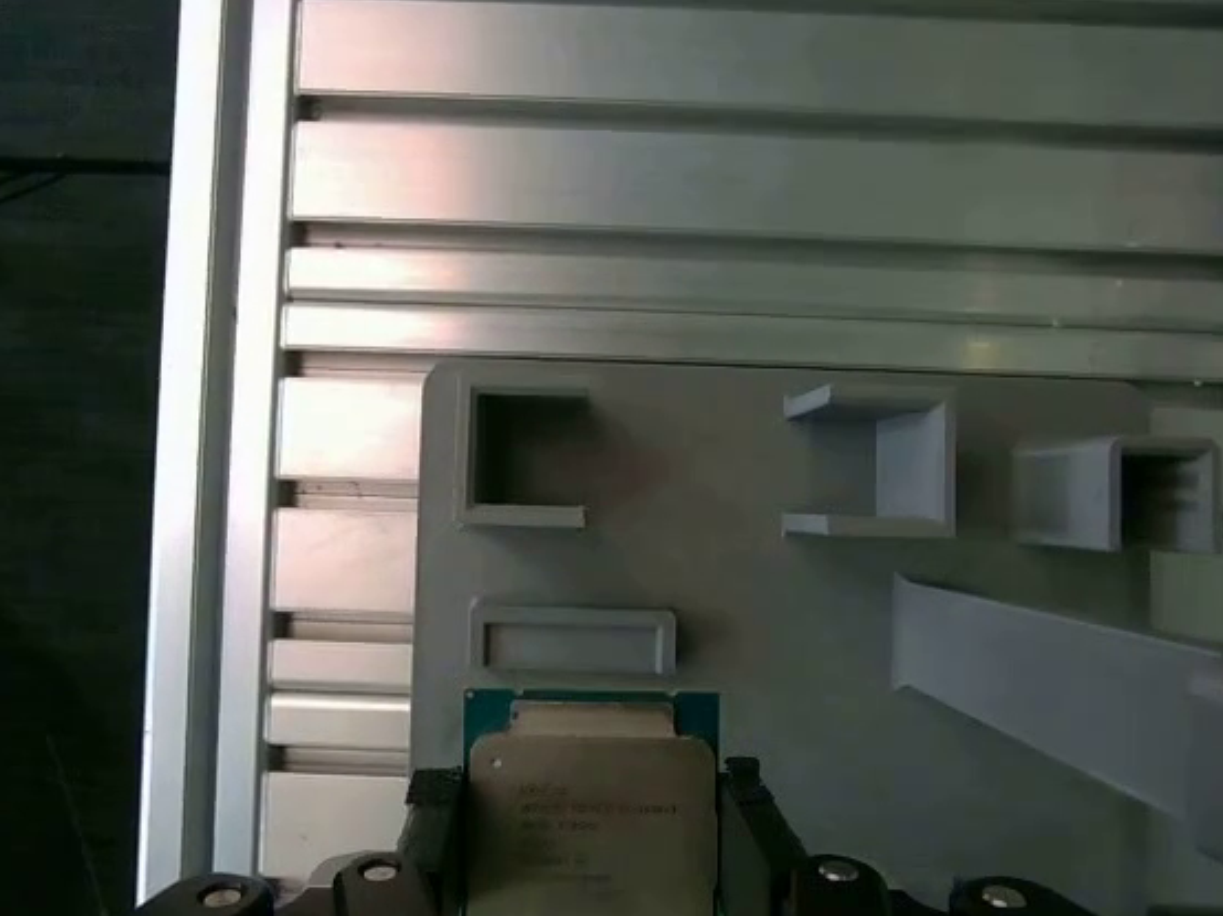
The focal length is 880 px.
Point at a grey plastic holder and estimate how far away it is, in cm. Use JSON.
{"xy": [1102, 493], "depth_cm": 22.1}
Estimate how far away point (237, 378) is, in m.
0.268
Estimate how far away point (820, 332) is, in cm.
26.8
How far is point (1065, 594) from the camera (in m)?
0.259
